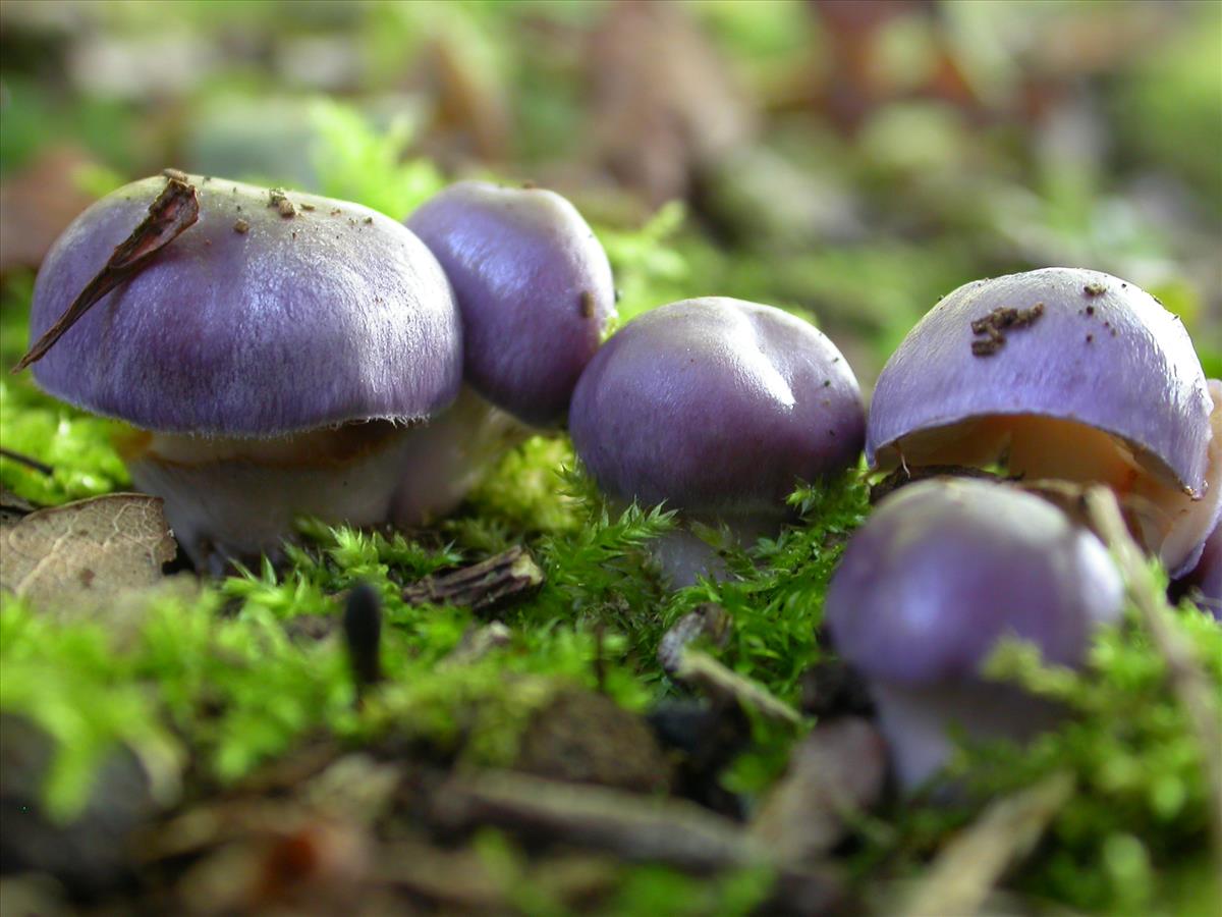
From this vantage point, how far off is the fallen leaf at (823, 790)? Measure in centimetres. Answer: 12.9
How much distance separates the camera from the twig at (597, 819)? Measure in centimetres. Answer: 12.1
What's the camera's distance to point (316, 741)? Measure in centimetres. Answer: 12.9
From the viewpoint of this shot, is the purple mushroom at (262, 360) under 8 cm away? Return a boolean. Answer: False
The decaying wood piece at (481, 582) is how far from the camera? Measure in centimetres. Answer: 15.7
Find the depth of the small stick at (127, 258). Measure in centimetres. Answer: 15.5
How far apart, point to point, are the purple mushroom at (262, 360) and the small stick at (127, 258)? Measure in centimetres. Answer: 1.7
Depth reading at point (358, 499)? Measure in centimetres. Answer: 17.7
